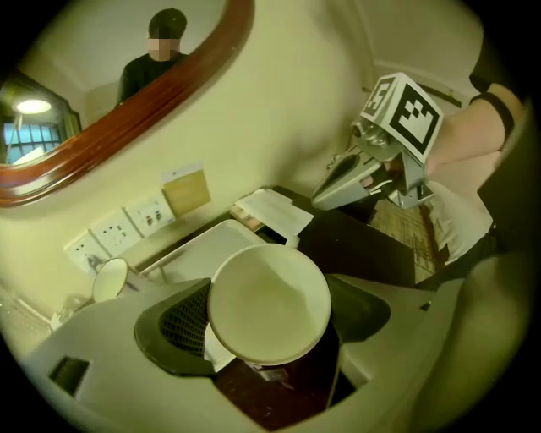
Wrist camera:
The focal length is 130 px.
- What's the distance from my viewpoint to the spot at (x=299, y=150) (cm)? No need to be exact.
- About 57 cm
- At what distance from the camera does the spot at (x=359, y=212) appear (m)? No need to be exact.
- About 0.94 m
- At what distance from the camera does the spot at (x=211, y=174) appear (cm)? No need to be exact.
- About 31 cm
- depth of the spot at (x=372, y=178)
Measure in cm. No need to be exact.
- About 13 cm
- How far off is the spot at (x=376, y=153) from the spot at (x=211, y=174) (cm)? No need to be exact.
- About 34 cm
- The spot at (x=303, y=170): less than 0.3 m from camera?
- No
